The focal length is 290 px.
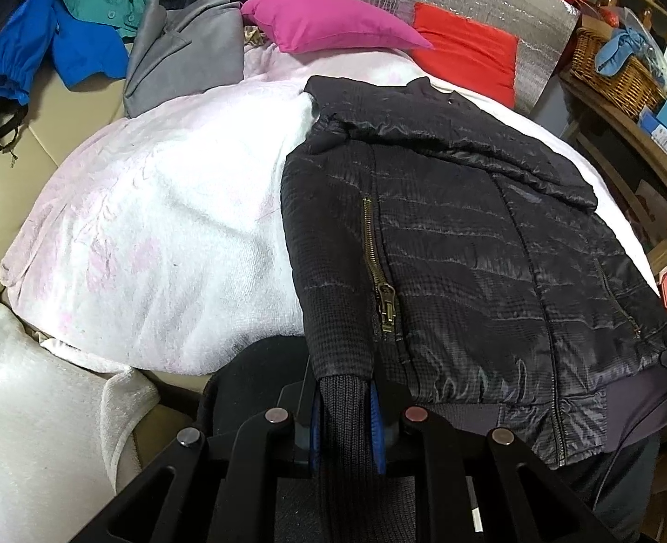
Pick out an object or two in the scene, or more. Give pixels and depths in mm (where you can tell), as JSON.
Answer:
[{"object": "wicker basket", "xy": [626, 91]}, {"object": "white-pink blanket", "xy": [164, 227], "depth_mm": 229}, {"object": "pink pillow", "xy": [332, 20]}]

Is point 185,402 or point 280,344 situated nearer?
point 280,344

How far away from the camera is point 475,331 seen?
0.162 meters

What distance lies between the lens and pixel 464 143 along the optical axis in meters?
0.295

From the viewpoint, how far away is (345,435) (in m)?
0.088

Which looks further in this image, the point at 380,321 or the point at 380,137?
the point at 380,137

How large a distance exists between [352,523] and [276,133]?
1.189ft

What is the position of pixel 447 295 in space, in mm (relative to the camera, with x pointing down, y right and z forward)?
(15, 74, 178)

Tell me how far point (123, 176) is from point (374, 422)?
0.365 meters

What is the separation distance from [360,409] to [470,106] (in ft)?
2.092

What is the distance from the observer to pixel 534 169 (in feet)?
1.065

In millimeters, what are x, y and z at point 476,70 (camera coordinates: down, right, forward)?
(-660, 455, 677)

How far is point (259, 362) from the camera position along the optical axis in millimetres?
152

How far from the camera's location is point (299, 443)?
0.069 metres

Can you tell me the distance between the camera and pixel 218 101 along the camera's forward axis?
394 mm

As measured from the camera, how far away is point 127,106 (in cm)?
34.1

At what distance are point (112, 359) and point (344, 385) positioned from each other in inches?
8.27

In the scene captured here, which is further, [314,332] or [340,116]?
[340,116]
